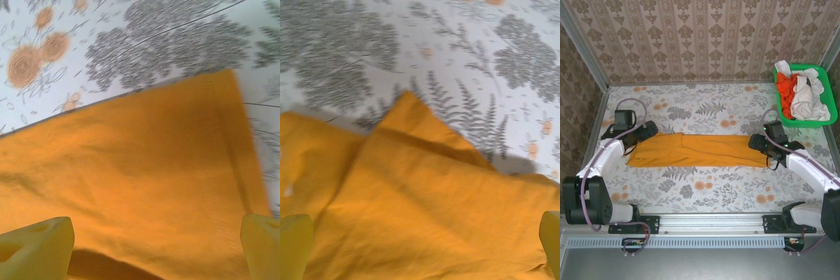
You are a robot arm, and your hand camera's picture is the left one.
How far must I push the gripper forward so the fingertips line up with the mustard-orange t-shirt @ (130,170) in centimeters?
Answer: approximately 8.0 cm
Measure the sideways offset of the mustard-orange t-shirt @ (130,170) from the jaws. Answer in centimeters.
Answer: 1.9 cm left
